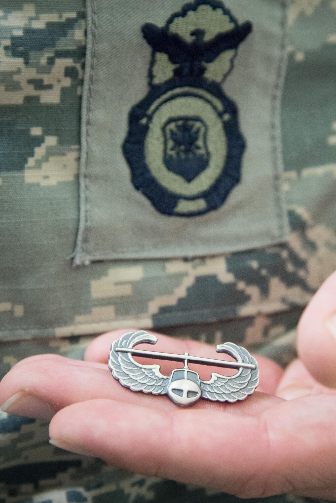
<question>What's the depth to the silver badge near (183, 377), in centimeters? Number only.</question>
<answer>13.2</answer>
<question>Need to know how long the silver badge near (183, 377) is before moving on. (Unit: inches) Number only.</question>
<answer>1.5</answer>
